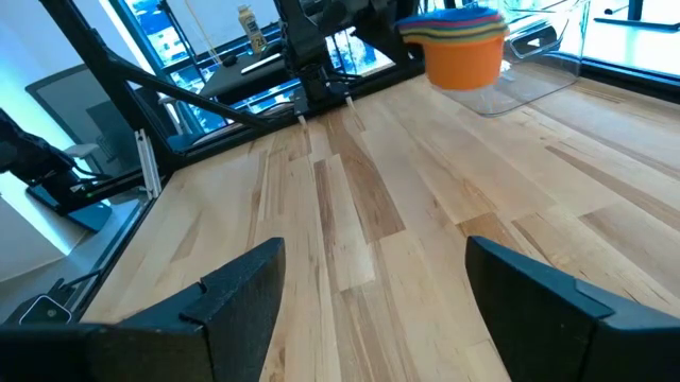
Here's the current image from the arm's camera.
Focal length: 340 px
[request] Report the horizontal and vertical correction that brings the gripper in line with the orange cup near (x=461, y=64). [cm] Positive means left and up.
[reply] (-10.5, +5.6)
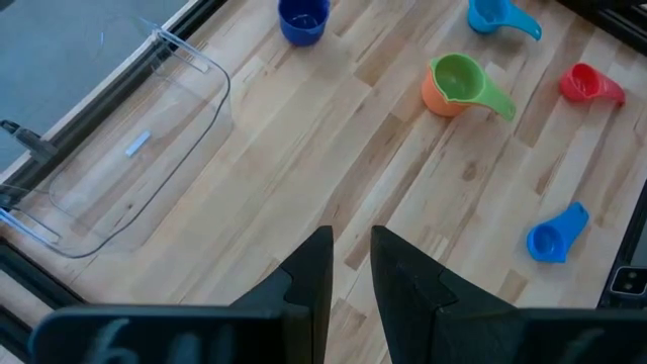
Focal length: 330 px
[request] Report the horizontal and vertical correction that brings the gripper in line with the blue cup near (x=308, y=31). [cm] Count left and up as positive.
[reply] (+3.6, +10.3)
